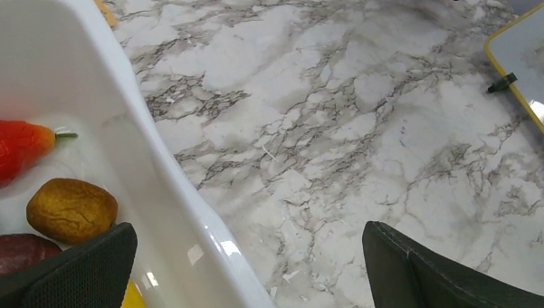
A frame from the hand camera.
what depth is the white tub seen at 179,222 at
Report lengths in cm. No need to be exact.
25 cm

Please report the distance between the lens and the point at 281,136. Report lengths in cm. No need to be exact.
45 cm

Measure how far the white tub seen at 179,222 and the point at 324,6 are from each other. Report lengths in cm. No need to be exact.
42 cm

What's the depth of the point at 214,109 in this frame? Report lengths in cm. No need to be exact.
44 cm

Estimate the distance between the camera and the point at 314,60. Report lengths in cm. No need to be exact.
51 cm

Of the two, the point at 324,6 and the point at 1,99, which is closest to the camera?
The point at 1,99

